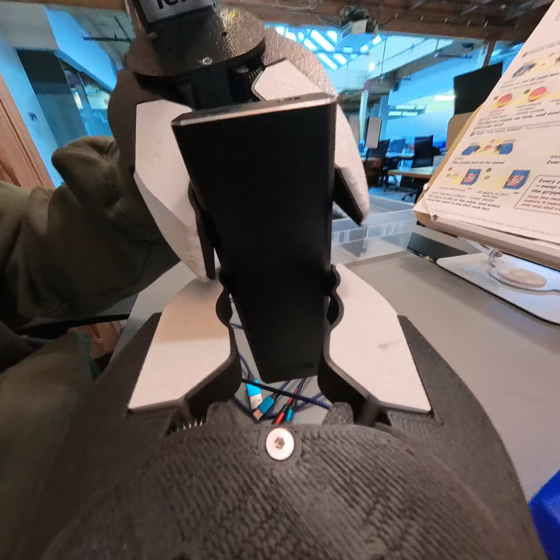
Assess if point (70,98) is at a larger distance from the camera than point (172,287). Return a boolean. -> True
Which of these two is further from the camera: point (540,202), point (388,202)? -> Point (388,202), it's more distant.
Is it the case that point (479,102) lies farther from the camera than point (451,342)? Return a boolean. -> True
